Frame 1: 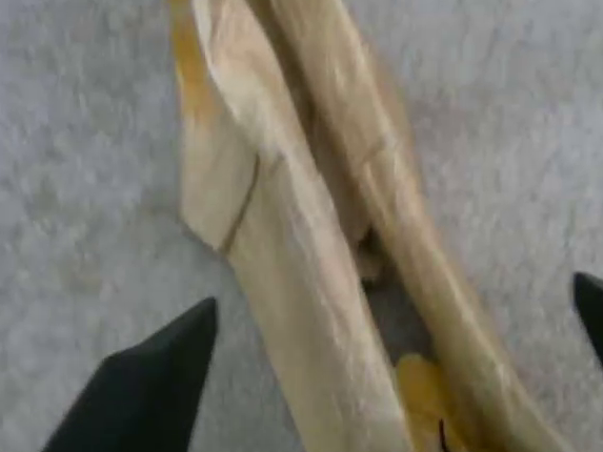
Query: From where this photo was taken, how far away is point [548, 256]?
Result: Approximately 0.167m.
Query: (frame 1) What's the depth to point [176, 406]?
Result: Approximately 0.108m.
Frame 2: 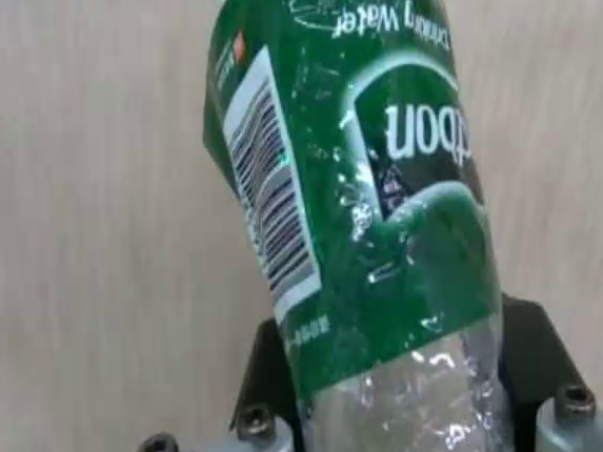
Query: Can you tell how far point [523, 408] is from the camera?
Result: 0.087m or so.
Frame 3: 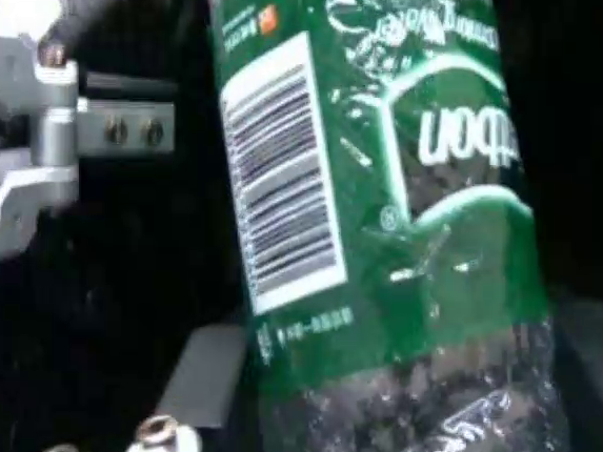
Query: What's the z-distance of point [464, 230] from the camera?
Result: It's 0.092m away.
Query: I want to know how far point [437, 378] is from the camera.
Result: Close to 0.089m.
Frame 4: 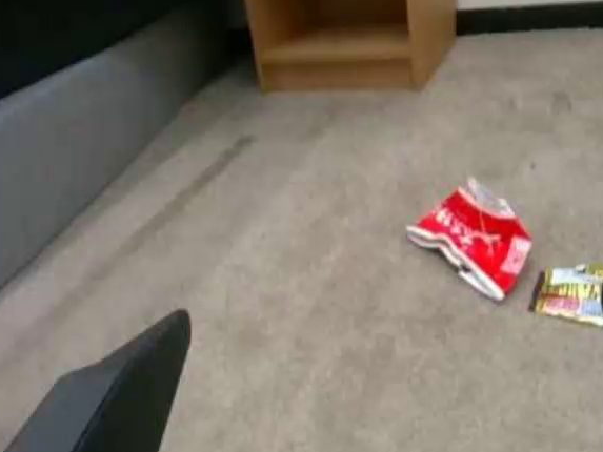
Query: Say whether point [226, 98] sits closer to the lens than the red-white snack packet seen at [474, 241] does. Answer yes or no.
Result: No.
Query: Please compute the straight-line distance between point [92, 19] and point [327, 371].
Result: ~0.694m
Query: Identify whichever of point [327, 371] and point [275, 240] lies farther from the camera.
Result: Point [275, 240] is the more distant one.
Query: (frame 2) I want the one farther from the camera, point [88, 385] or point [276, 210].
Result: Point [88, 385] is farther.
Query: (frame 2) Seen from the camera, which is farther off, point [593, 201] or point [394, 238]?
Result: Looks like point [593, 201].
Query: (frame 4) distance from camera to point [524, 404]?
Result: I'd estimate 0.448m.
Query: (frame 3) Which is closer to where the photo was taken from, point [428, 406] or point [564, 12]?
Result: Point [428, 406] is closer to the camera.
